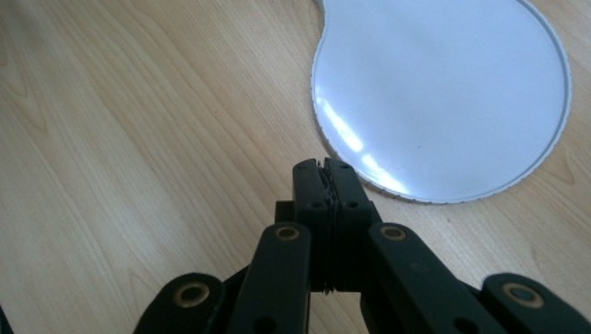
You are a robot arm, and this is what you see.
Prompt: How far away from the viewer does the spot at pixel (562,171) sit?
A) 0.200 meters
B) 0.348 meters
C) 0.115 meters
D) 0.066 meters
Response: A)

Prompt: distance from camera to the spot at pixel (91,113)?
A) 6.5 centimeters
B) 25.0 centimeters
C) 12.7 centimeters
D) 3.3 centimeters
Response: B)

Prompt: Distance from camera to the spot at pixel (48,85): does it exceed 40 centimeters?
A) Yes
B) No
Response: B)

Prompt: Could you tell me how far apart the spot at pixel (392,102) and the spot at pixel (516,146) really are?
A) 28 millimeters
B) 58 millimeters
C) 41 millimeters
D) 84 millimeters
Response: D)

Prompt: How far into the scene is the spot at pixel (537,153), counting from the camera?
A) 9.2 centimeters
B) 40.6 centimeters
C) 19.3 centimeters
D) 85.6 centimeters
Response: C)

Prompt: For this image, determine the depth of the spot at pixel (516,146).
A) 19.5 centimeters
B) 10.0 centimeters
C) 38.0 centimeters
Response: A)

